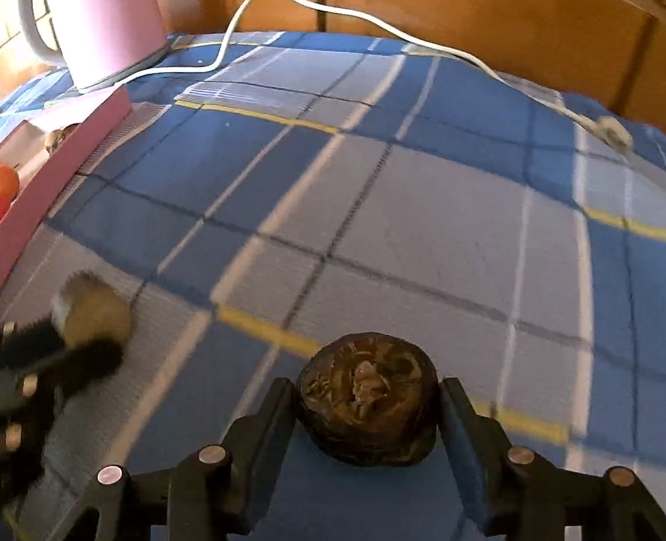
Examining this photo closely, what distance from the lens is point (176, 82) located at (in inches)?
12.55

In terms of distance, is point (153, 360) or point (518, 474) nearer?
point (518, 474)

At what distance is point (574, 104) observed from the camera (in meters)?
0.295

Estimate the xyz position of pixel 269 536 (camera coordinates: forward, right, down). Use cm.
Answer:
(9.9, -2.5, 9.2)

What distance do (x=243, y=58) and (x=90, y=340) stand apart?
347 millimetres

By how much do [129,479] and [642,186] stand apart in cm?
31.0

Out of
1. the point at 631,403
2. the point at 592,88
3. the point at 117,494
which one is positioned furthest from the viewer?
the point at 592,88

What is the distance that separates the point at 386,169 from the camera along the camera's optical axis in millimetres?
218

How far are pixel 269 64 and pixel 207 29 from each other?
25.2 cm

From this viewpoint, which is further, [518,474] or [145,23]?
[145,23]

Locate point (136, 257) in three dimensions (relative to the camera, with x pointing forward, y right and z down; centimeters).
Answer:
(18.0, -11.0, -0.9)

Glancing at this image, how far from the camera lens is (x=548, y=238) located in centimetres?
18.2

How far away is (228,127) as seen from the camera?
0.255 metres

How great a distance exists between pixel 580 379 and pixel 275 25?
530 mm

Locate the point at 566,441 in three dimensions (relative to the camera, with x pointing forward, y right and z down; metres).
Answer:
(0.113, 0.096, 0.071)

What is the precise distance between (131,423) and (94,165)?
0.712 feet

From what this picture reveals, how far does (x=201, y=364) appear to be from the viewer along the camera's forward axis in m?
0.142

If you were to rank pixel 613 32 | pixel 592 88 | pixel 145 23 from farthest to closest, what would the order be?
pixel 145 23 → pixel 592 88 → pixel 613 32

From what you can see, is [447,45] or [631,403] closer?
[631,403]

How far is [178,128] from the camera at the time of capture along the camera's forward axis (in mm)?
260

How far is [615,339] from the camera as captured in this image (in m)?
0.140

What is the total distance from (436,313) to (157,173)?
0.204 metres

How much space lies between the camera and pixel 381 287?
16.5 cm
